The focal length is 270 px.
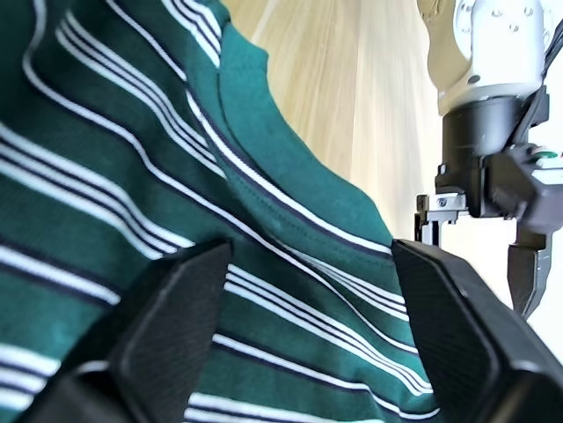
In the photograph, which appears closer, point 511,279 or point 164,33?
point 164,33

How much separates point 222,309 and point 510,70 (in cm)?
19.7

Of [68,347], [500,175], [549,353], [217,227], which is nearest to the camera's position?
[549,353]

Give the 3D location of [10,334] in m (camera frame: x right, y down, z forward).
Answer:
(-0.069, 0.027, 0.065)

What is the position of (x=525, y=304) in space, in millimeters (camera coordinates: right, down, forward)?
(157, 52, 173)

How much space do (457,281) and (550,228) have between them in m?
0.093

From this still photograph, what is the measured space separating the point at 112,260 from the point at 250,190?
0.057 m

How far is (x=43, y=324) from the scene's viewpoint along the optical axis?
0.070 metres

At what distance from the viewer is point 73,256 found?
7.6 centimetres

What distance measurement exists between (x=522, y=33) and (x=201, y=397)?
0.233 meters

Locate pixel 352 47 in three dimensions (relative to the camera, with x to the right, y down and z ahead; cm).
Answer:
(6.3, -16.7, 25.1)

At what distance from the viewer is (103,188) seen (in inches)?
3.27

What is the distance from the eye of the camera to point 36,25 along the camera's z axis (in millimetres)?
76

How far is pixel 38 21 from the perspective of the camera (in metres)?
0.077

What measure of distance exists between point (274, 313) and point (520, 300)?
6.86 inches

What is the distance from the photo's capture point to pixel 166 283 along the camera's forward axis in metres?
0.066

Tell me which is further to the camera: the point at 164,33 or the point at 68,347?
the point at 164,33

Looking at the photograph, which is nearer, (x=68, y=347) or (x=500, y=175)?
(x=68, y=347)

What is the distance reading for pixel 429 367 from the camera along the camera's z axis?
72mm

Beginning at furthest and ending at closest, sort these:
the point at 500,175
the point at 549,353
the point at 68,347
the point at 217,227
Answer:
the point at 500,175
the point at 217,227
the point at 68,347
the point at 549,353

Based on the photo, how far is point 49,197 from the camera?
0.248ft

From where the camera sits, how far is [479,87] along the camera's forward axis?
0.508ft
